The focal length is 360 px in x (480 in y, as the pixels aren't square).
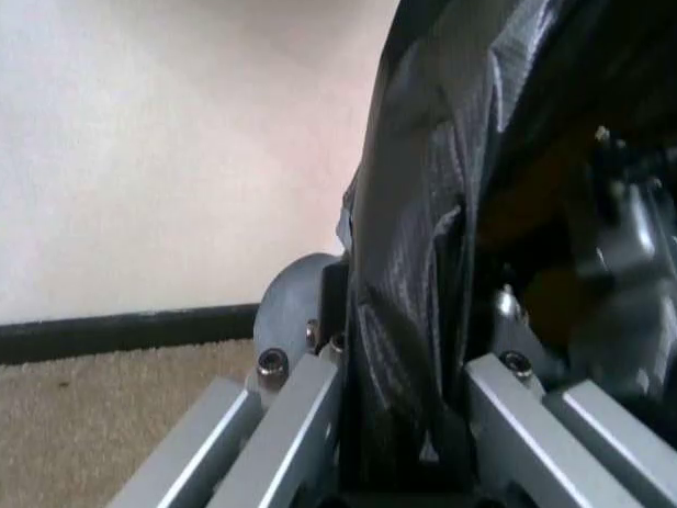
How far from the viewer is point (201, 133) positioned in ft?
1.177

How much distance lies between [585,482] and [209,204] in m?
0.402

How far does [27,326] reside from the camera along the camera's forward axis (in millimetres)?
413

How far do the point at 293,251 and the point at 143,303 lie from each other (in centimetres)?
19.8

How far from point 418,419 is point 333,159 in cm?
36.7

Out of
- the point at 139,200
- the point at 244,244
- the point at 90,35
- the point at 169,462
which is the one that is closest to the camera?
the point at 169,462

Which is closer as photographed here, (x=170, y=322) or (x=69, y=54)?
(x=69, y=54)

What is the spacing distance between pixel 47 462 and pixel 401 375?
0.473 metres

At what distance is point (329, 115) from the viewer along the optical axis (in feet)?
1.301

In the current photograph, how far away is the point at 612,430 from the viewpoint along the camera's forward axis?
0.068 meters

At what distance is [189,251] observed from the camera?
433 millimetres

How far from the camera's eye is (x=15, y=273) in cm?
37.3

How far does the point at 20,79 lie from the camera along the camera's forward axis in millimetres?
285

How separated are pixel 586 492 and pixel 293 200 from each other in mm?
405

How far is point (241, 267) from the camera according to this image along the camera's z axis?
0.473 m

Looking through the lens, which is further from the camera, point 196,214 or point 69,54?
point 196,214

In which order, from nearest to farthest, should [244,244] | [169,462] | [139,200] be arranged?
[169,462], [139,200], [244,244]

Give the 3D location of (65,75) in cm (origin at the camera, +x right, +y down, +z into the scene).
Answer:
(-22.8, -11.2, 29.3)

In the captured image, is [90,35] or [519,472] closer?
[519,472]

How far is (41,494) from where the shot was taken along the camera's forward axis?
0.367m

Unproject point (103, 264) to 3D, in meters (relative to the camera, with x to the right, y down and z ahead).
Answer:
(-0.268, 0.009, 0.403)

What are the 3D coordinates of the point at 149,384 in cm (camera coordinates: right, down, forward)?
(-24.8, 12.9, 46.3)

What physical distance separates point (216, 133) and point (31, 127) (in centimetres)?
15.4
